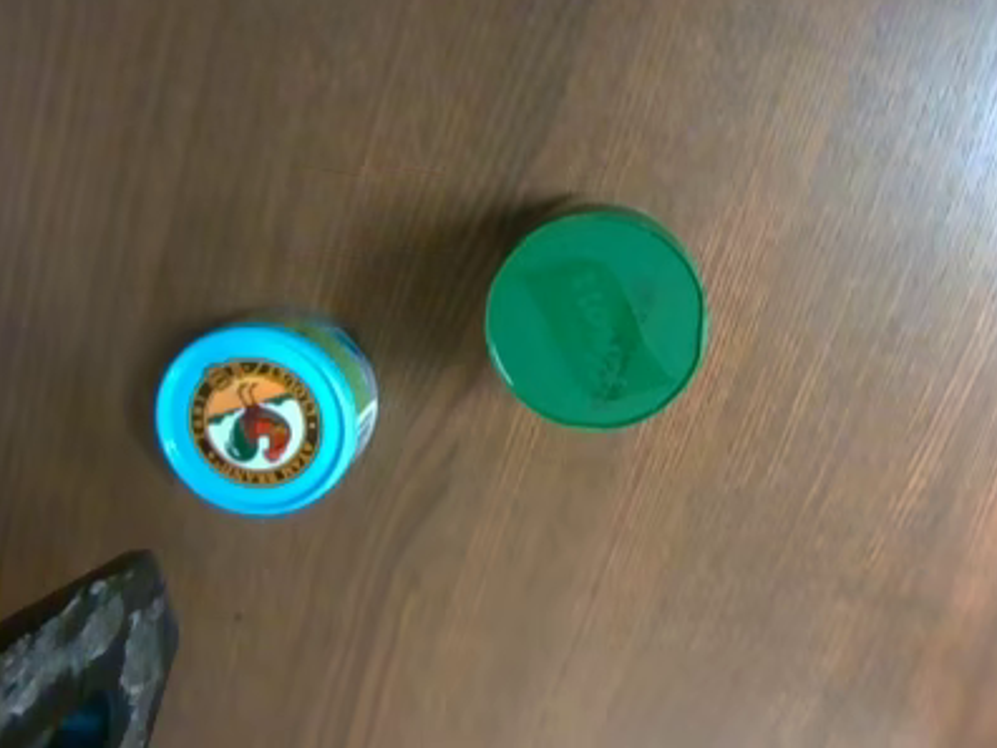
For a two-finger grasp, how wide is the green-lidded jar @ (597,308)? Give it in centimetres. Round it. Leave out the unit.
6
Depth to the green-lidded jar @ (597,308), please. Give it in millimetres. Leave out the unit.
238
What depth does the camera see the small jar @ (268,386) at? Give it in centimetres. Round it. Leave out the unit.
30
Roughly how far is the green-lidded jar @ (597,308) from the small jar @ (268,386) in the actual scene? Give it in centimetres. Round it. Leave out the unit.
14
